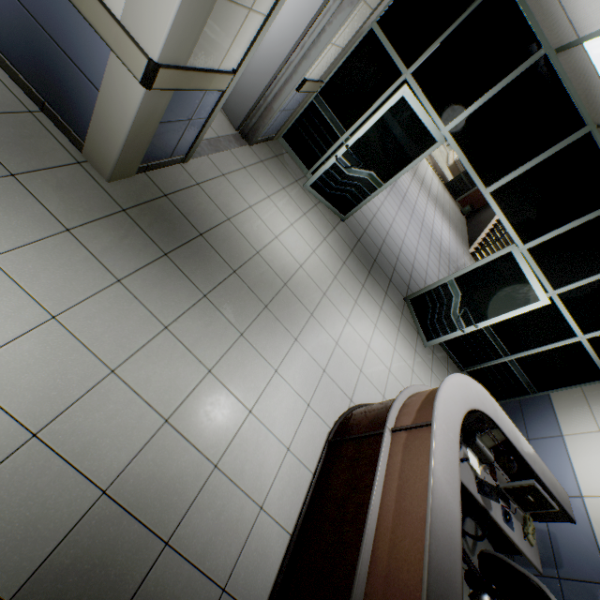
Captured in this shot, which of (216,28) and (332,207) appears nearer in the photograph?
(216,28)

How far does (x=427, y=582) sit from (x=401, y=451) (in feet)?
2.81

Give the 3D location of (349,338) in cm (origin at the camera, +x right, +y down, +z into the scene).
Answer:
(66, 53, 405)

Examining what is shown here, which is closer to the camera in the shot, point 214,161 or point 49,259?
point 49,259

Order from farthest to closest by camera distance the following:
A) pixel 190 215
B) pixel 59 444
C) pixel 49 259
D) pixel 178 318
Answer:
pixel 190 215
pixel 178 318
pixel 49 259
pixel 59 444

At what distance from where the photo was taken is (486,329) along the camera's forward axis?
18.2 ft

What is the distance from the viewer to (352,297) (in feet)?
15.0

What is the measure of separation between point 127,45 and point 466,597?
19.7ft

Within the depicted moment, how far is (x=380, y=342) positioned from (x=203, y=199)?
3134mm

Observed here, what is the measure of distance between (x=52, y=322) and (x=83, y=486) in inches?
39.7

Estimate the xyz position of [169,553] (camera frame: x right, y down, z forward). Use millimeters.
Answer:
(-792, 1536, 1817)

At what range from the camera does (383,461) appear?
2291 mm

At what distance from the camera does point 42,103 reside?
2.45 meters

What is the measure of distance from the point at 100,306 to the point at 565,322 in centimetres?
647

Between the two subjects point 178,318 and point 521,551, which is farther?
point 521,551

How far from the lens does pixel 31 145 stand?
7.60ft

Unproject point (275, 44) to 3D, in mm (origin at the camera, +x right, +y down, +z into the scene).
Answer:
(-303, -3117, 3660)

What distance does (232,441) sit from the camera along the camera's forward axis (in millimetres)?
2373

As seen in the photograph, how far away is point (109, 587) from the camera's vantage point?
62.7 inches

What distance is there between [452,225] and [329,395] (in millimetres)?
11916

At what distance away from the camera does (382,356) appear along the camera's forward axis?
4.41 meters

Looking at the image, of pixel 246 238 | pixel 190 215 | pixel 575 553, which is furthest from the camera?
pixel 575 553

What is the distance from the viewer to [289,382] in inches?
119
